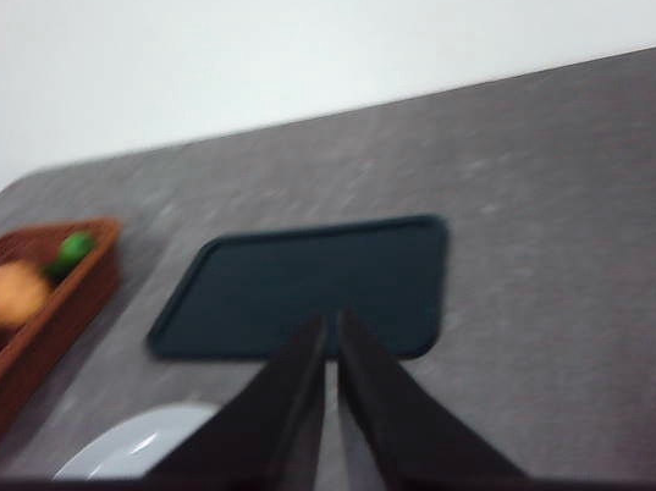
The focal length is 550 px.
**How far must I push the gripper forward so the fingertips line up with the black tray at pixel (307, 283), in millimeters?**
About 333 millimeters

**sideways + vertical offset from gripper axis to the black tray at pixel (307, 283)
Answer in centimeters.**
Left 1.9 centimeters, down 18.3 centimeters

